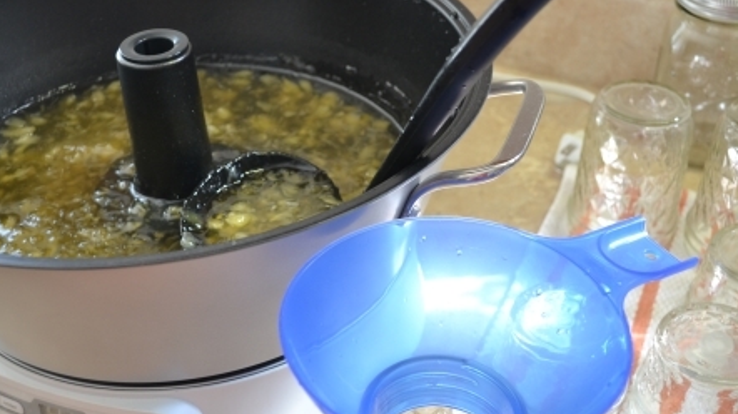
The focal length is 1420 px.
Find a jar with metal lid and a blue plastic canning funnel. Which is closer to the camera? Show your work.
Jar with metal lid: pixel (722, 39), depth ~ 84.0 cm
Blue plastic canning funnel: pixel (466, 334), depth ~ 62.0 cm
Comparison: 62.0 < 84.0
Closer to the camera: blue plastic canning funnel
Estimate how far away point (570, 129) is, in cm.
92.5
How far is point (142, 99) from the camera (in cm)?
68.1
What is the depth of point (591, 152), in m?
0.817
